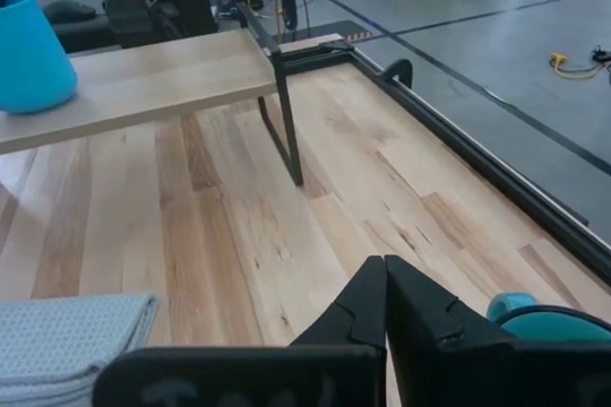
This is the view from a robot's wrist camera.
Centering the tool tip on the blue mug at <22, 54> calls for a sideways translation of 30.7 centimeters left.
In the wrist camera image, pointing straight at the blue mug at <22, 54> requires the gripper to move up.
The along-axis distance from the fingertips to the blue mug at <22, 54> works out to 26.2 centimeters.
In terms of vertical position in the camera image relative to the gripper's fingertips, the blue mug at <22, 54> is further up.
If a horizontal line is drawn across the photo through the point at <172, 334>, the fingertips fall above it.
